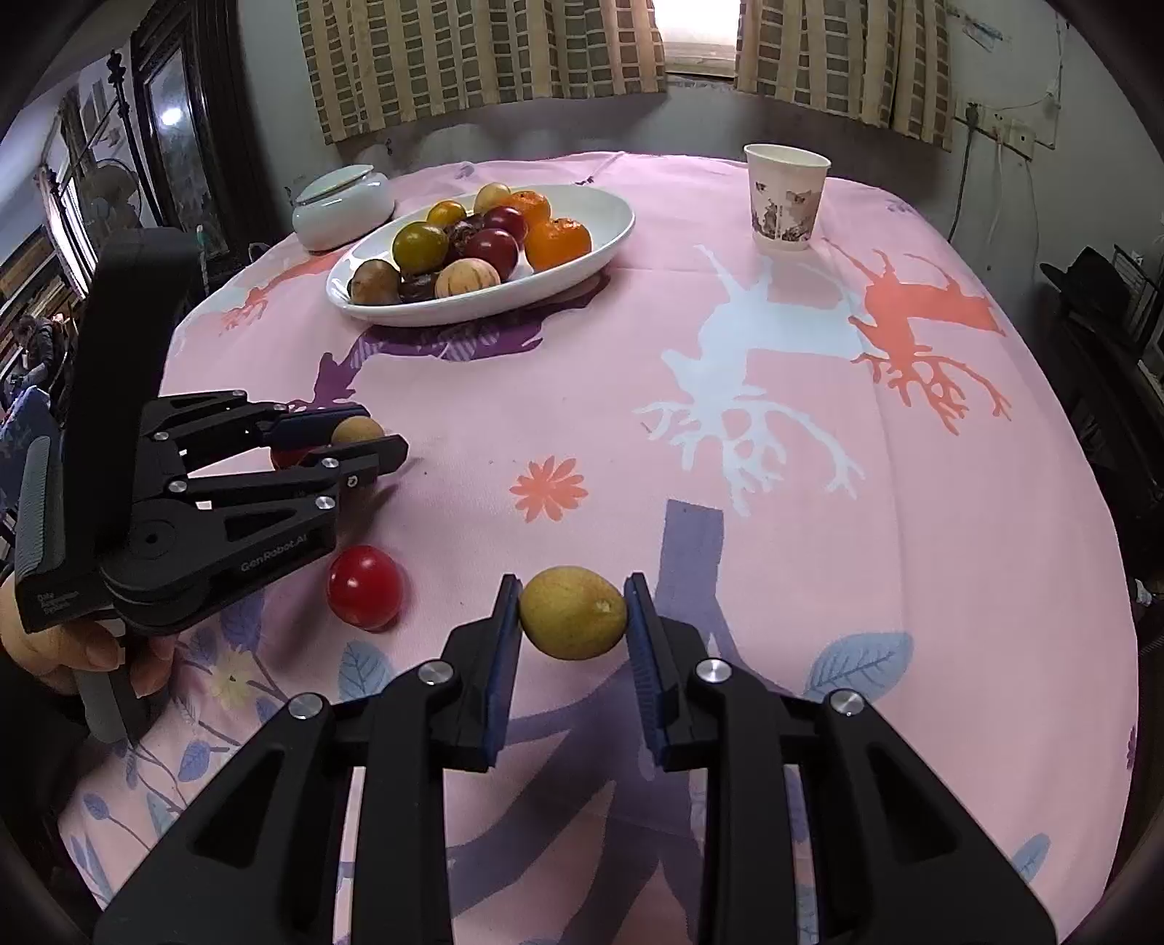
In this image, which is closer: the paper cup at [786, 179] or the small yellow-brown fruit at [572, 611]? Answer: the small yellow-brown fruit
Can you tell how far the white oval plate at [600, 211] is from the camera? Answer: approximately 34 cm
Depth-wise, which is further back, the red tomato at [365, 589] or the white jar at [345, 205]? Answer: the white jar
